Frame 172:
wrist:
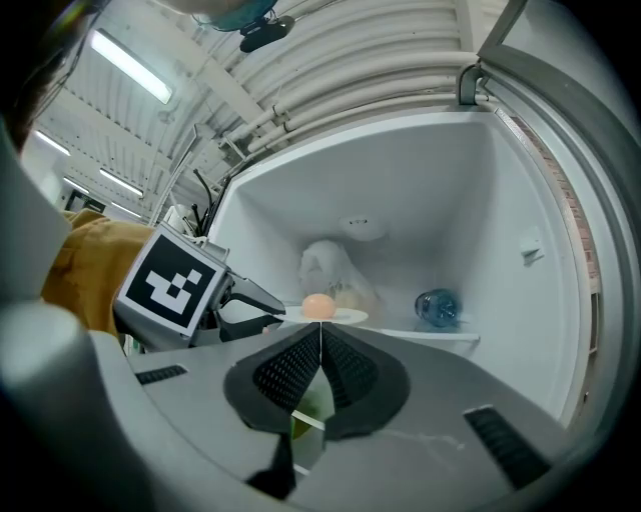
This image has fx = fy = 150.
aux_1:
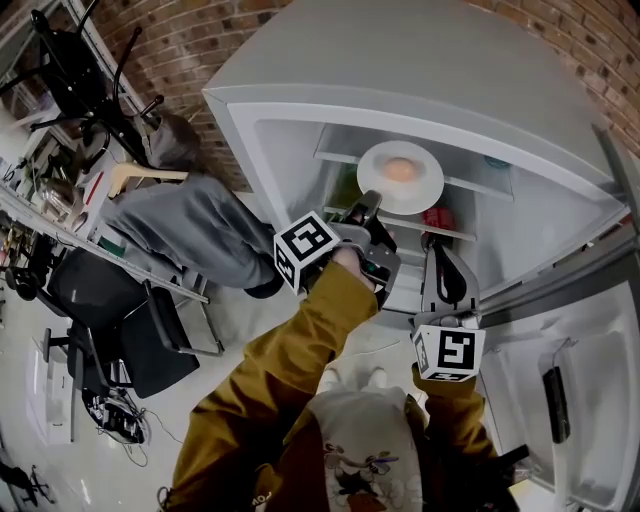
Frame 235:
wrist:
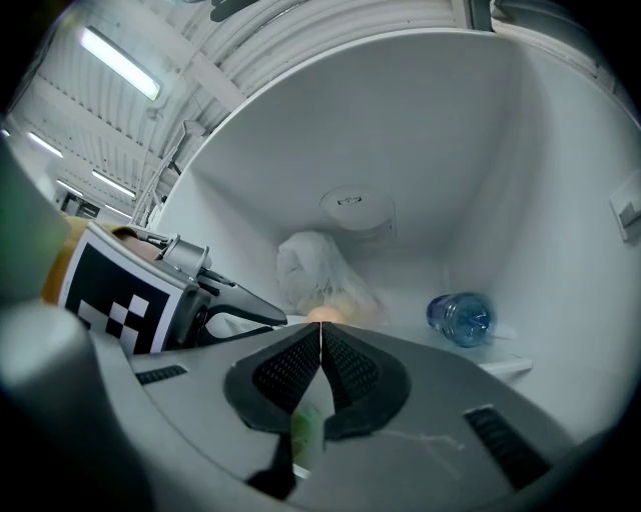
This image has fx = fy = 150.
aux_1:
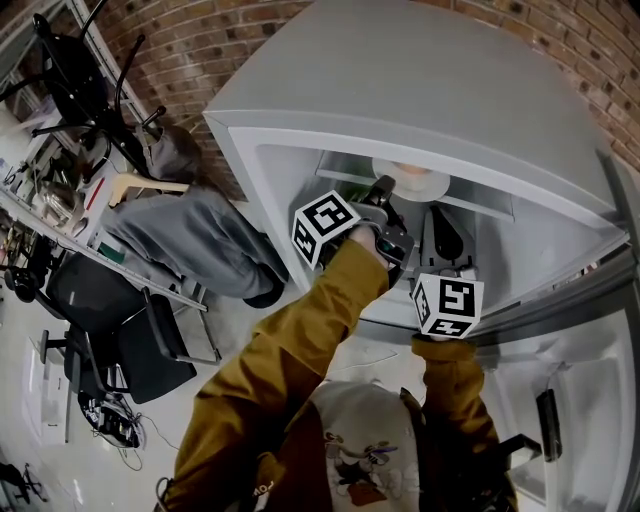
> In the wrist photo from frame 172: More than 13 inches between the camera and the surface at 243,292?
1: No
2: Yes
1
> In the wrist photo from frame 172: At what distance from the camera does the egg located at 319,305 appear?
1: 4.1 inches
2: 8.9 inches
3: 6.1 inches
2
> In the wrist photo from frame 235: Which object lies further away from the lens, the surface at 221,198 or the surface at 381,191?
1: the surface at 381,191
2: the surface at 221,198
2
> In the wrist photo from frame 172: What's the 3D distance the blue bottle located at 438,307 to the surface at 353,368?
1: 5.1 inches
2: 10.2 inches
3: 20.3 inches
2
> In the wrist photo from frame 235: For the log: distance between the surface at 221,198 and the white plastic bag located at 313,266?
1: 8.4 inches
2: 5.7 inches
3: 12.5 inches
1
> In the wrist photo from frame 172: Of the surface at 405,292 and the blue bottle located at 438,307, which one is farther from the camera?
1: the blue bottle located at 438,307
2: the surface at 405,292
2
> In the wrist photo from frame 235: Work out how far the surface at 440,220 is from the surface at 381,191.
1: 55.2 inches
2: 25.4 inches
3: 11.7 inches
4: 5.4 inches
4
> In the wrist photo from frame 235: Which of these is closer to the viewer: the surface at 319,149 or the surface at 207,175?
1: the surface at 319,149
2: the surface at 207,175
1
